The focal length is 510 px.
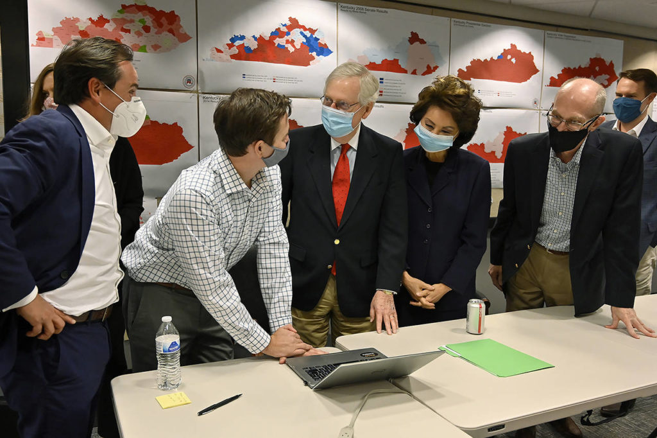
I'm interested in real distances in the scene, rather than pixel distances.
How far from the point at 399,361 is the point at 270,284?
597mm

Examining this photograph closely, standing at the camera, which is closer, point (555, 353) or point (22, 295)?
point (22, 295)

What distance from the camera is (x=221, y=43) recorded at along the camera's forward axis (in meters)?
3.04

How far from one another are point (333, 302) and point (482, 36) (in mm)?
2745

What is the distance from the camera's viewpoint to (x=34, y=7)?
2.59m

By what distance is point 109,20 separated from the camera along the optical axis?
2.76m

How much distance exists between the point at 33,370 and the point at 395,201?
144 cm

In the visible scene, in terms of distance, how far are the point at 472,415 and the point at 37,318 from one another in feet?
3.92

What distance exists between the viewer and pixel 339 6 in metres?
3.34

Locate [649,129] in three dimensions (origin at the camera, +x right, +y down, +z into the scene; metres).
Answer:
(1.96, -0.55, 3.10)

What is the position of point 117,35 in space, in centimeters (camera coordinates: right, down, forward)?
(-116, -101, 279)

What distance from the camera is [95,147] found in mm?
1562

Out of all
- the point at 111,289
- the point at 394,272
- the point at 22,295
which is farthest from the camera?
the point at 394,272

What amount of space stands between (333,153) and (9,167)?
49.5 inches

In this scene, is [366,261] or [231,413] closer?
[231,413]

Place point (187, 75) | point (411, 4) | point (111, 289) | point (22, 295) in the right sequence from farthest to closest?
point (411, 4) → point (187, 75) → point (111, 289) → point (22, 295)

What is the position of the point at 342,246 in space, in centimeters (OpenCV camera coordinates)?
(6, 11, 213)

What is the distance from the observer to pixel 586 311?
2.23 meters

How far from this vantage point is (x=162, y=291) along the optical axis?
5.66ft

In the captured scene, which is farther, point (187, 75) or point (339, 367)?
point (187, 75)

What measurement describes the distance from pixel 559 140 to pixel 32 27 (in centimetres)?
263

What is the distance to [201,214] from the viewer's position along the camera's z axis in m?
1.53

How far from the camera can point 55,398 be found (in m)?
1.44
